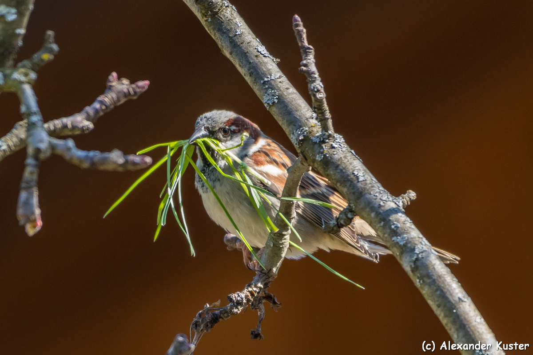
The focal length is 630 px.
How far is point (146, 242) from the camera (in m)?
0.464
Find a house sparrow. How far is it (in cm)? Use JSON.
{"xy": [276, 174], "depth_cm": 33.7}
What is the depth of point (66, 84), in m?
0.433
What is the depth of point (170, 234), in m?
0.462
